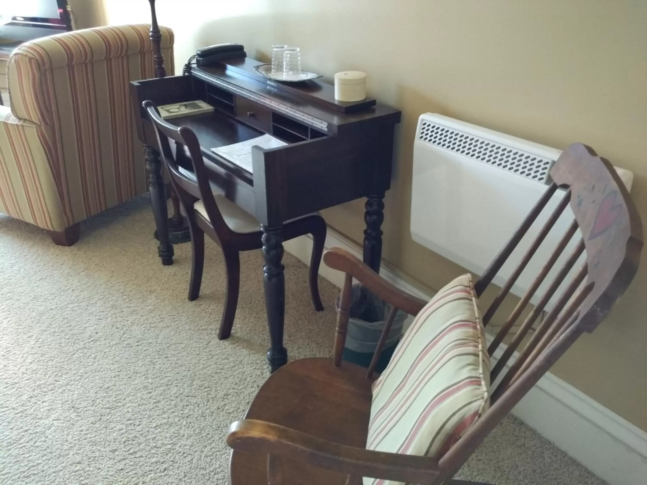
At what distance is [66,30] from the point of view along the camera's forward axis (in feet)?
10.7

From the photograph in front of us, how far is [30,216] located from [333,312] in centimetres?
153

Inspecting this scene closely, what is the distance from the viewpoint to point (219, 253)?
2459mm

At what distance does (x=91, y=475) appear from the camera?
1.43 meters

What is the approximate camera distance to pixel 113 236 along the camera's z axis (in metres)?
2.59

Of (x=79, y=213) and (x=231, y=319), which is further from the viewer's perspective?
(x=79, y=213)

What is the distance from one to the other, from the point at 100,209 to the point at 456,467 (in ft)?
7.56

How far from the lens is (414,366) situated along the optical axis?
1.00 metres

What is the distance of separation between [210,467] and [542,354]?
107 centimetres

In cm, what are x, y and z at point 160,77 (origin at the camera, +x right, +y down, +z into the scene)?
(-70, -70, 221)

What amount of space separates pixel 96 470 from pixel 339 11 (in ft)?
5.27

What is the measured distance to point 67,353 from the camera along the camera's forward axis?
1852mm

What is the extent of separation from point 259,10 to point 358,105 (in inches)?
32.5

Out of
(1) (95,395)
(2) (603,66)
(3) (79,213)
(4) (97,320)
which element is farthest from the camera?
(3) (79,213)

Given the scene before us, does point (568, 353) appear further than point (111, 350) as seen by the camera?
No

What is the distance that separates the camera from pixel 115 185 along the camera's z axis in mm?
2627

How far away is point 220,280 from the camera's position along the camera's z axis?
226cm

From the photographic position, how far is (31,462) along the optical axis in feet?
4.82

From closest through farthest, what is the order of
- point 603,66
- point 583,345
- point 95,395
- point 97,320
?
point 603,66, point 583,345, point 95,395, point 97,320

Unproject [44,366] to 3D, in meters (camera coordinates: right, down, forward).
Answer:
(-0.97, 0.43, 1.80)

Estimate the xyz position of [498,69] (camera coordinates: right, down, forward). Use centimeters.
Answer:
(46, -45, 135)

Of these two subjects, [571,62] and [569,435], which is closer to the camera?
[571,62]

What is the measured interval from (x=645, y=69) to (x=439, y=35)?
0.57 m
